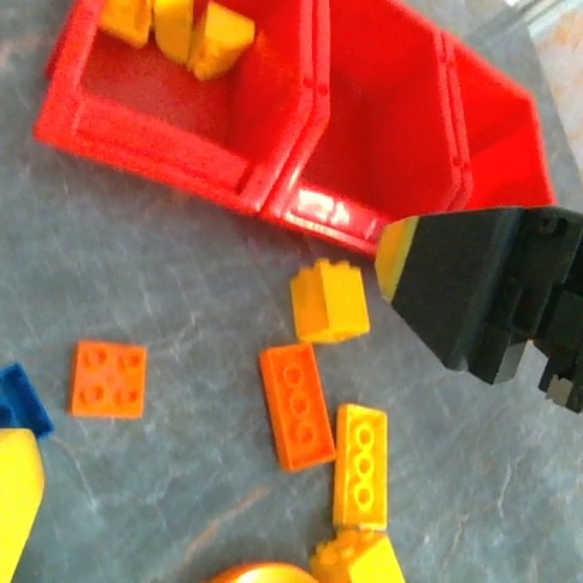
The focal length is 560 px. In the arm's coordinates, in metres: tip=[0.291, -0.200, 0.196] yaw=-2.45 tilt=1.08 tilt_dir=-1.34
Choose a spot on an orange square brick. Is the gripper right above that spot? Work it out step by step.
Orange square brick: at (108, 370)
Going straight down, the gripper lands at: (22, 494)
Gap right in the image ≈ 0.024 m
Gap up in the image ≈ 0.052 m
Image right, in the arm's axes = (cos(yaw), sin(yaw)) = (cos(-2.45), sin(-2.45)) = (-0.770, -0.638)
Image up, in the arm's axes = (-sin(yaw), cos(yaw)) = (0.638, -0.770)
Move = gap right · image right + gap up · image up = 0.024 · (-0.770, -0.638) + 0.052 · (0.638, -0.770) = (0.015, -0.055) m
Target = tip + move = (0.291, -0.200) + (0.015, -0.055) = (0.306, -0.255) m
Length of the move = √(0.015² + (-0.055)²) = 0.057 m
Lined up (within 0.02 m)? 0.057 ≥ 0.02, so no
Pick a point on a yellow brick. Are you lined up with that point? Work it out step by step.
Yellow brick: at (361, 467)
Going straight down, the gripper lands at: (22, 494)
Gap right in the image ≈ 0.179 m
Gap up in the image ≈ 0.020 m
Image right, in the arm's axes = (cos(yaw), sin(yaw)) = (cos(-2.45), sin(-2.45)) = (-0.770, -0.638)
Image up, in the arm's axes = (-sin(yaw), cos(yaw)) = (0.638, -0.770)
Move = gap right · image right + gap up · image up = 0.179 · (-0.770, -0.638) + 0.020 · (0.638, -0.770) = (-0.125, -0.130) m
Target = tip + move = (0.291, -0.200) + (-0.125, -0.130) = (0.166, -0.330) m
Length of the move = √((-0.125)² + (-0.130)²) = 0.180 m
Lined up (within 0.02 m)? 0.180 ≥ 0.02, so no
